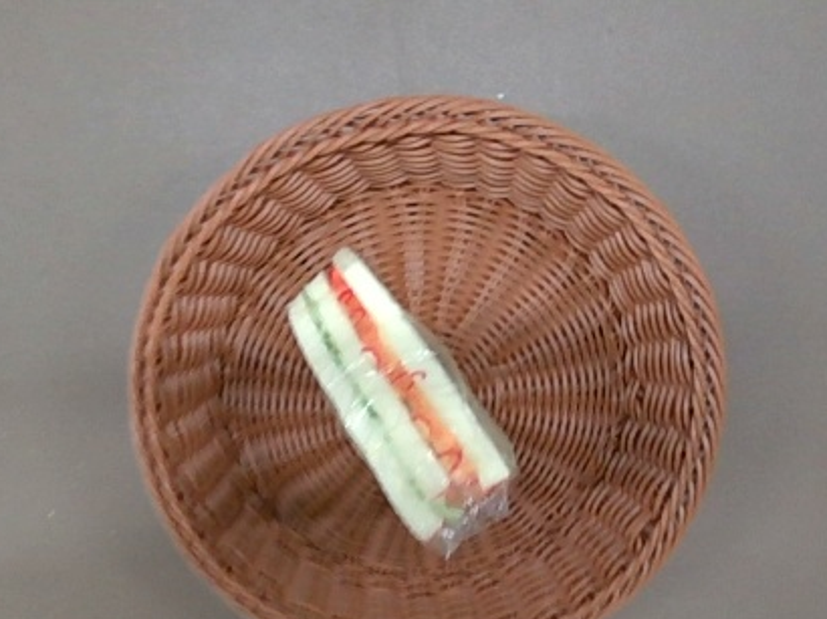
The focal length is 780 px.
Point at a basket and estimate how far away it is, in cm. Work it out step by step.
Pixel: (527, 246)
Endpoints: (132, 385), (723, 385)
Span in the image = 723 - 132 = 591 px
True span ≈ 28.7 cm
Distance = focal length * true span / span in the image = 780 * 28.7 / 591 = 37.9 cm
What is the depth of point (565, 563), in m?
0.43
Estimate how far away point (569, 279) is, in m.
0.41
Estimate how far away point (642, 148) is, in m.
0.40
